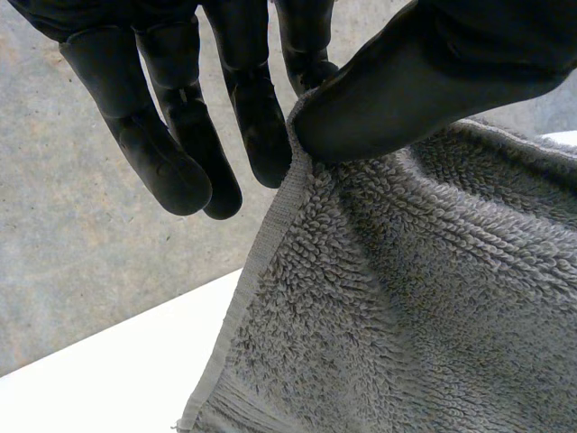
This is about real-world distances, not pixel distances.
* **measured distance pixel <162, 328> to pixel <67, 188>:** 259 mm
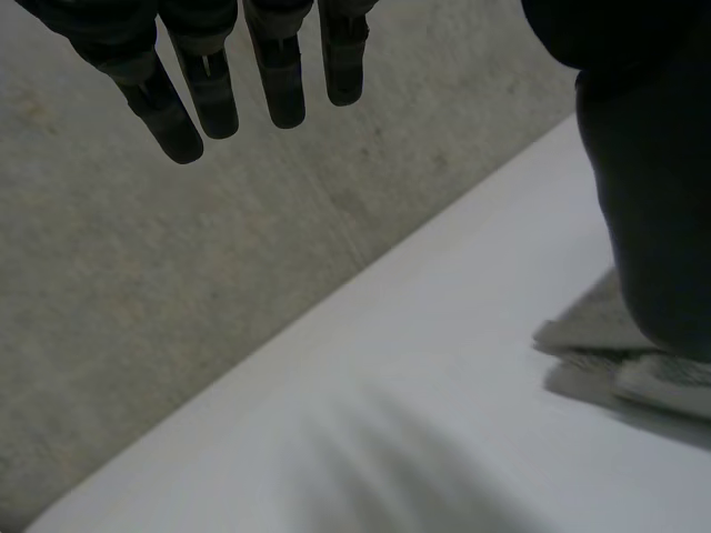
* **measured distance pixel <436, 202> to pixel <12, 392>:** 643 mm
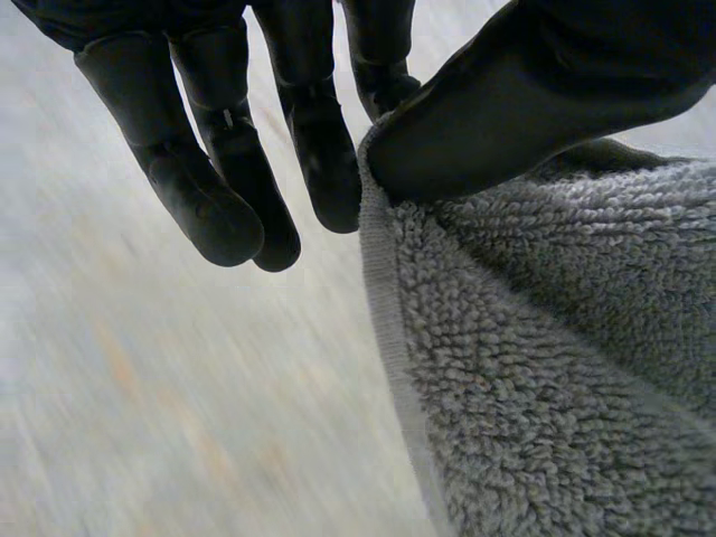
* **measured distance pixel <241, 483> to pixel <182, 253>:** 305 mm
